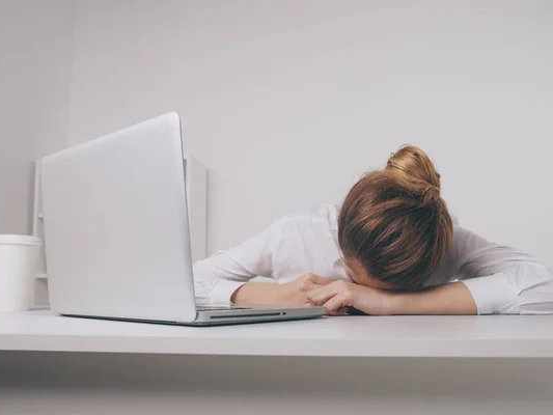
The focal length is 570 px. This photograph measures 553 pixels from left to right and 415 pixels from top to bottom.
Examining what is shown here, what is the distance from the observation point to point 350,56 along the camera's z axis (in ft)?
10.3

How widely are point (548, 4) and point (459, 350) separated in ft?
9.91

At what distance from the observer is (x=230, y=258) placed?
163 centimetres

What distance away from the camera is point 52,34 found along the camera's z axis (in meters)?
3.14

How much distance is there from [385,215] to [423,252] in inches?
4.9

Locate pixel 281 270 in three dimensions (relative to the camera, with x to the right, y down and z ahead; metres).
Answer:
(0.02, 0.19, 1.71)

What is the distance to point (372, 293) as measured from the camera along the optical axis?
47.5 inches

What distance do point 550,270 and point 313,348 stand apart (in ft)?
3.31

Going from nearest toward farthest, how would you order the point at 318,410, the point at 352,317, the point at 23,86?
the point at 318,410 < the point at 352,317 < the point at 23,86

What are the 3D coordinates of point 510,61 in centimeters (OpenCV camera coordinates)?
(124, -77, 300)

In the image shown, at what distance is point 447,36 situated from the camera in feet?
10.1

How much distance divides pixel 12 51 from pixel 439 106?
215 cm

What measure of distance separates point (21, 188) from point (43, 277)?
46 centimetres

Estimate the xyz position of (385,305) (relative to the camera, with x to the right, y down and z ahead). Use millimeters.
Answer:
(226, 204, 1186)

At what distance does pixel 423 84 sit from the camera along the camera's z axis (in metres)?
3.05

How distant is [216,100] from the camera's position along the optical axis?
3.19 metres

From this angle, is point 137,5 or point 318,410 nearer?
point 318,410

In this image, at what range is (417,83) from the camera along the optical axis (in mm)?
3056

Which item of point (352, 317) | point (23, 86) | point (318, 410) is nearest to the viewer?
point (318, 410)

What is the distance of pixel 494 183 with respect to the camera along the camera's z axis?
2923mm

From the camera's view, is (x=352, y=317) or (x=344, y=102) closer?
(x=352, y=317)

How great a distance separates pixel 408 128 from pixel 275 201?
31.6 inches
